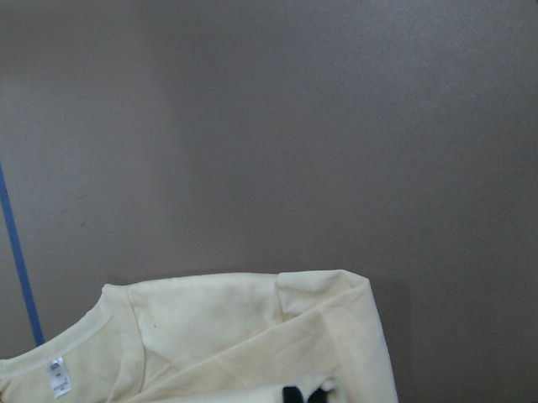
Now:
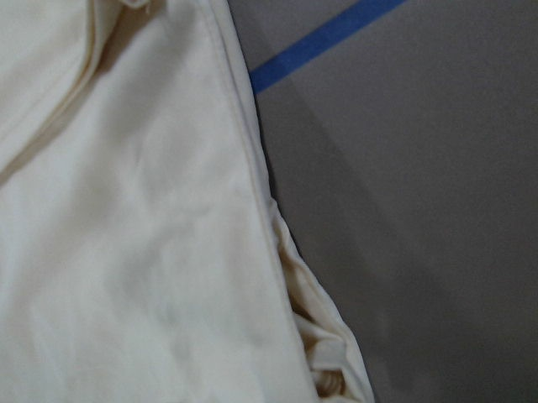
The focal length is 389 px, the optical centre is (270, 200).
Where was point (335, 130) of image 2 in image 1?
out of view
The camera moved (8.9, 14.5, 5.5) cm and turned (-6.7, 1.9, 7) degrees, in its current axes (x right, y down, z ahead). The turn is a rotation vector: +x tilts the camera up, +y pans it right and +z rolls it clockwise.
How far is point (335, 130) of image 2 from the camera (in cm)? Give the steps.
Match in image 1: out of view, so can't triangulate
Depth by eye ≈ 16.3 cm
